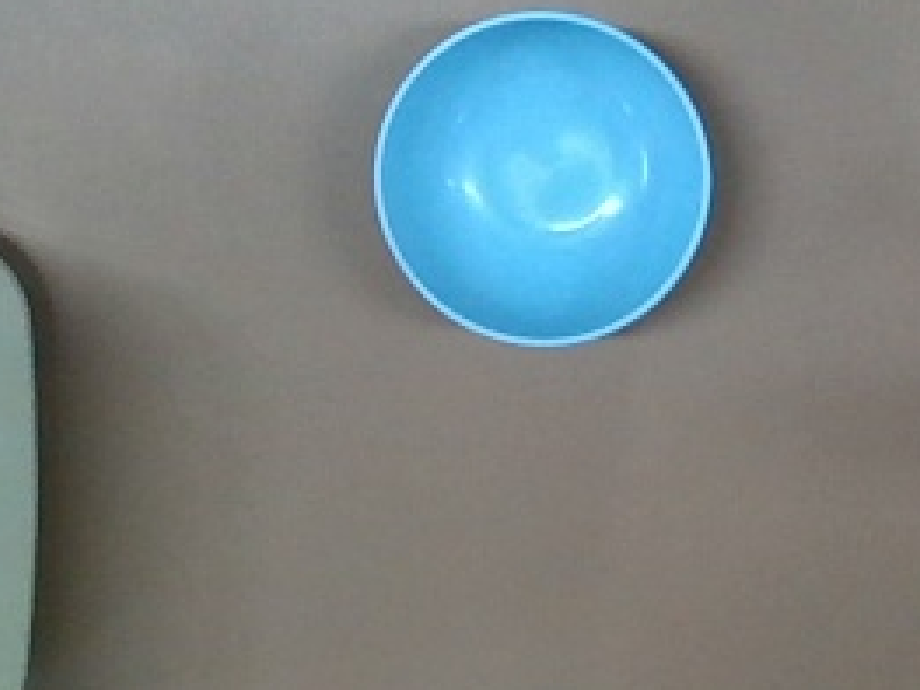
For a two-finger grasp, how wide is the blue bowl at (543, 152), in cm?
13.6 cm.
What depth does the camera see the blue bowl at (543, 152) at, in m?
0.586 m.
